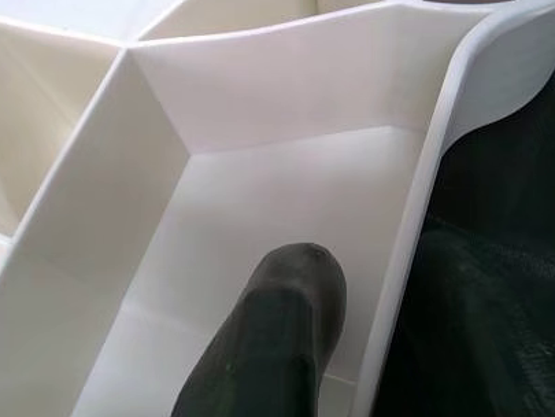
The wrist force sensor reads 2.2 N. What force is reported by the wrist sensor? 2.2 N
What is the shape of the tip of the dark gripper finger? Rounded and blunt
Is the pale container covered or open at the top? The container is open at the top.
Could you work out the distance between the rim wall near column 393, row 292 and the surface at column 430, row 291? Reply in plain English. Best guess: 1.0 centimetres.
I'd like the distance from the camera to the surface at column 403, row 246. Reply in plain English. Approximately 7.1 centimetres.
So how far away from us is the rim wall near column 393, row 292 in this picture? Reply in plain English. About 7.0 centimetres.
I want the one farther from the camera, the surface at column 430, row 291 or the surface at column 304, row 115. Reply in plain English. It's the surface at column 304, row 115.
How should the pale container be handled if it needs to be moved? It should be held firmly by its outer walls and kept level while being moved.
